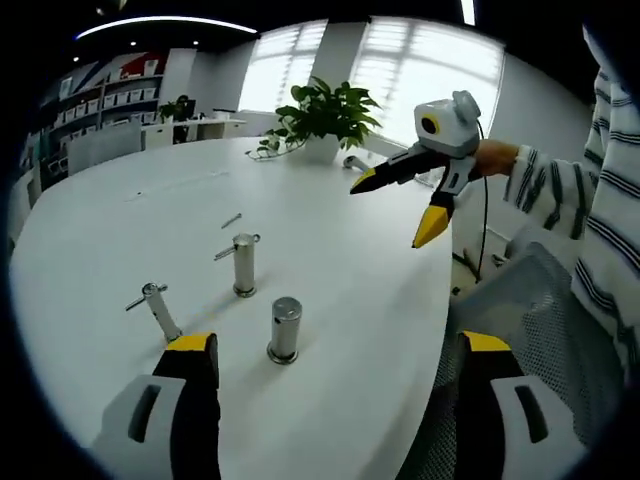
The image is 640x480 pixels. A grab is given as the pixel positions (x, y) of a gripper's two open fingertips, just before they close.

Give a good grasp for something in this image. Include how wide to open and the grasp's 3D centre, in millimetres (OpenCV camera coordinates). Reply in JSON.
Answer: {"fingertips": [[203, 281], [270, 256]], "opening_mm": 75, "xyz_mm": [-90, 22, 185]}

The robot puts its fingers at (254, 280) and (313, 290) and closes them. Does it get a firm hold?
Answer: No

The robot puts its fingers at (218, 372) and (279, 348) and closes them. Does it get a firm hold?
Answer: No

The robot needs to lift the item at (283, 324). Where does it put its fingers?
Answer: [[263, 319], [303, 349]]

